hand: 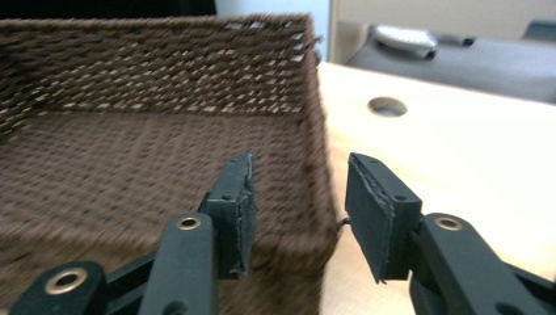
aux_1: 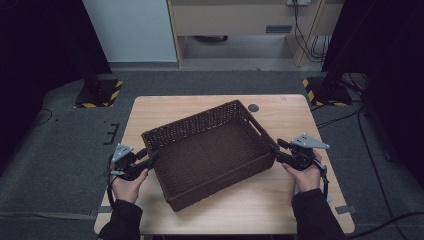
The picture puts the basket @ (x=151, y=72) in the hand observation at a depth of 0.341 m.
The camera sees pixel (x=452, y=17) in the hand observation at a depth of 1.234 m.
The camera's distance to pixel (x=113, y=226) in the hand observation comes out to 0.243 m.
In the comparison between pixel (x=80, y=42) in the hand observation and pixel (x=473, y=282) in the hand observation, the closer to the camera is pixel (x=473, y=282) in the hand observation.
